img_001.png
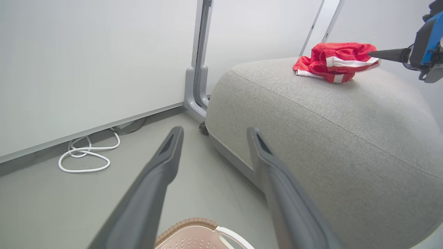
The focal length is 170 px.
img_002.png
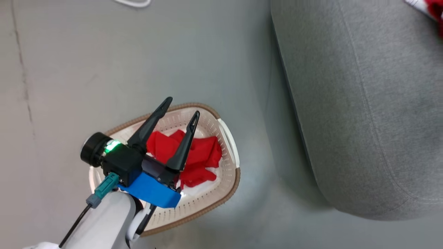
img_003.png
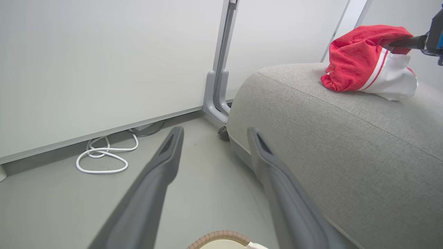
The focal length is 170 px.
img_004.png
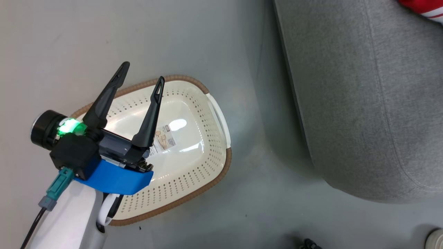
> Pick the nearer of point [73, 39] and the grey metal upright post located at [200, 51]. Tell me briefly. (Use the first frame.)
Looks like point [73, 39].
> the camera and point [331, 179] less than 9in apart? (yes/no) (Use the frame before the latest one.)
No.
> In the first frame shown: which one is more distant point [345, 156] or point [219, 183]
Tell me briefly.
Point [219, 183] is more distant.
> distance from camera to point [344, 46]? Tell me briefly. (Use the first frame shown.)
Depth: 16.1in.
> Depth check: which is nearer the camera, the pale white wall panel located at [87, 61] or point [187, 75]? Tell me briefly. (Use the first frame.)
I'd say the pale white wall panel located at [87, 61].
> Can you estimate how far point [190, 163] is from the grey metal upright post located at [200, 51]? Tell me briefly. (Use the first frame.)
About 17.9in apart.
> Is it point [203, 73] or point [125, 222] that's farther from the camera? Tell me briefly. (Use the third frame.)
The farther one is point [203, 73].
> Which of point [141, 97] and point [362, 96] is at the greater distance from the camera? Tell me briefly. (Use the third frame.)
Point [141, 97], by depth.
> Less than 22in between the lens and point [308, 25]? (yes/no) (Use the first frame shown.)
No.
